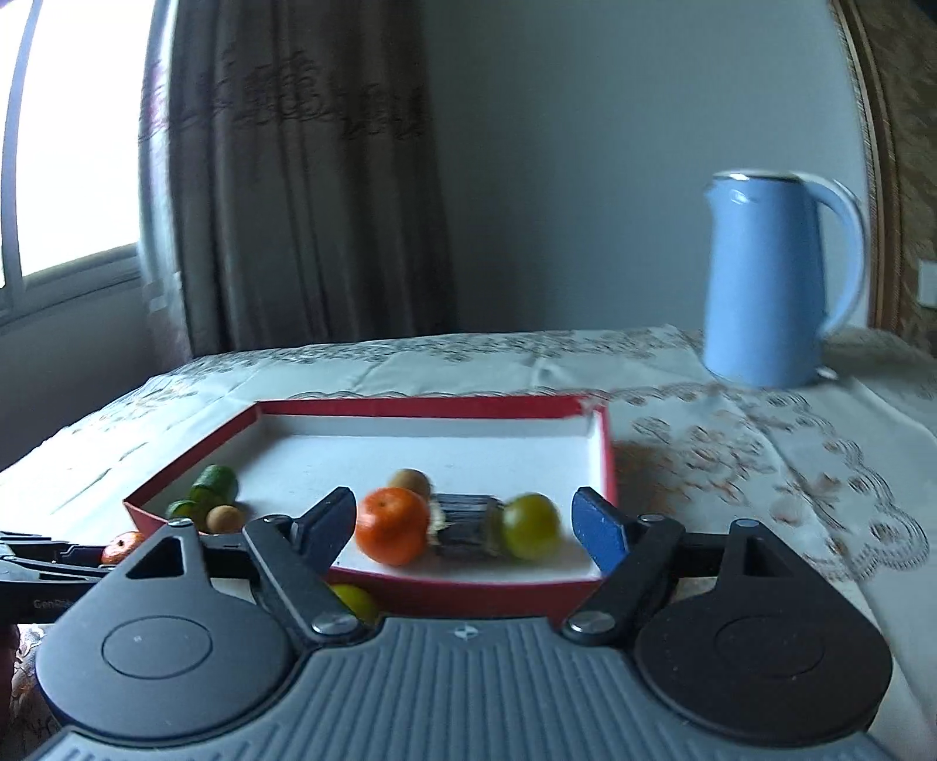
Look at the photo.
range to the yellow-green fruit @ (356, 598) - 17.0 cm
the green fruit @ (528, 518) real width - 3.0 cm
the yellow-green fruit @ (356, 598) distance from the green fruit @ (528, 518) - 9.3 cm
